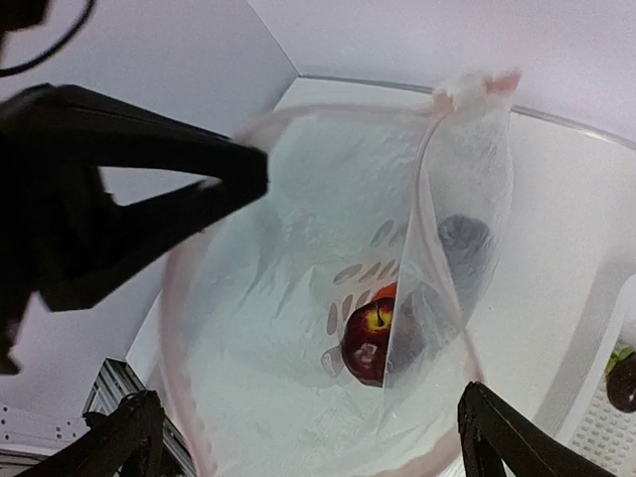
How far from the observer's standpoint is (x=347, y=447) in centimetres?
36.9

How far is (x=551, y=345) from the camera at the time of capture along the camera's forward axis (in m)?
0.322

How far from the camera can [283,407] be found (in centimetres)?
42.4

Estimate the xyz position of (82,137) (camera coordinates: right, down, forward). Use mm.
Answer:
(-62, -27, 74)

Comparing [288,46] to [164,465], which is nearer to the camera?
[164,465]

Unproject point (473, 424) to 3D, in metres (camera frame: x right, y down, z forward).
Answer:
(0.046, 0.054, 0.084)

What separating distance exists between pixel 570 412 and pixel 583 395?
23mm

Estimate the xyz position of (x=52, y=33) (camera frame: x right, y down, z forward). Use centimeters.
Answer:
(-38.6, -30.0, 33.9)

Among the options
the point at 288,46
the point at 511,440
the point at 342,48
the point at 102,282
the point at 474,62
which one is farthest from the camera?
the point at 288,46

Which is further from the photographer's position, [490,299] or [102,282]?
[490,299]

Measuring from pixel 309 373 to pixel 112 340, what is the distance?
1.460ft

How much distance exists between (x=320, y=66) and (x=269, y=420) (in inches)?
26.04

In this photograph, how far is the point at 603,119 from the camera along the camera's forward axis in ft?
1.213

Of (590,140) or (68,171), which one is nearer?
(68,171)

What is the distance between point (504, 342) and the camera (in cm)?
35.0

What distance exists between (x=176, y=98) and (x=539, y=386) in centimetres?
69.5

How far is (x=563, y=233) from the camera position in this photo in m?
0.360

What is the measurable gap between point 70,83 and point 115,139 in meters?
0.491

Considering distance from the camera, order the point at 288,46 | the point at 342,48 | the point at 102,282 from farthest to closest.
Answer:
the point at 288,46
the point at 342,48
the point at 102,282

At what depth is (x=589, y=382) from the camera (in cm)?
28.1

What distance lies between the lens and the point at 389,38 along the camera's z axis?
0.499 m

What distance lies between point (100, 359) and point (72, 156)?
700 mm

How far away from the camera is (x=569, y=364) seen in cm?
30.3
